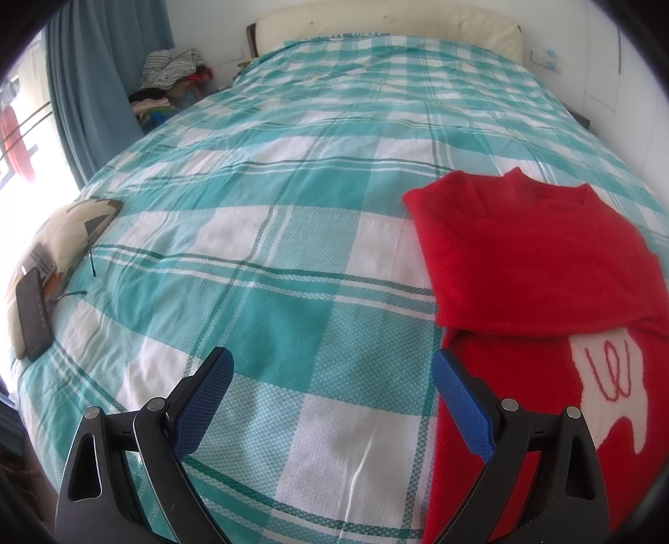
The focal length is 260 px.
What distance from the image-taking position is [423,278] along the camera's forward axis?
197 mm

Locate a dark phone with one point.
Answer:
(34,314)

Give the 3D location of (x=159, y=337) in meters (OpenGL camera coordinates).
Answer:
(-0.151, -0.052, -0.187)

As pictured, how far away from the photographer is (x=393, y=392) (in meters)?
0.144

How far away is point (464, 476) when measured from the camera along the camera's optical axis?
9.7cm

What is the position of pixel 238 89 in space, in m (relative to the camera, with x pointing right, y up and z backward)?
(-0.456, 0.924, -0.960)

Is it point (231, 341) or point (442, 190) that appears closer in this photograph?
point (231, 341)

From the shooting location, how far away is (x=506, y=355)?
0.138 meters

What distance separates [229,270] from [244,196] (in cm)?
11.2

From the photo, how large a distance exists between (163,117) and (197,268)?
1829 millimetres

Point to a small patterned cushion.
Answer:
[71, 234]

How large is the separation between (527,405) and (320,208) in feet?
0.807

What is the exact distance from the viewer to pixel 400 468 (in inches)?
4.46

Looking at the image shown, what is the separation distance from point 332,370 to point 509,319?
0.128m

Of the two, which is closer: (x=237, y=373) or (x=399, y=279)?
(x=237, y=373)

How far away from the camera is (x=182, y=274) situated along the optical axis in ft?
0.747

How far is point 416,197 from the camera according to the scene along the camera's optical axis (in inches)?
8.60

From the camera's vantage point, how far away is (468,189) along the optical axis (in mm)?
232
